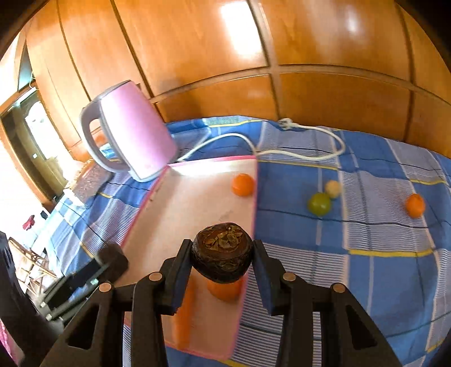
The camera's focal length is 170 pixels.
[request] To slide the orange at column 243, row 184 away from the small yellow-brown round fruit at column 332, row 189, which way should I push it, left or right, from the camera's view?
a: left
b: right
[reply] a
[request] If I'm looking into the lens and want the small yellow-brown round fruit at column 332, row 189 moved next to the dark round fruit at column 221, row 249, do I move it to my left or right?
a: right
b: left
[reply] a
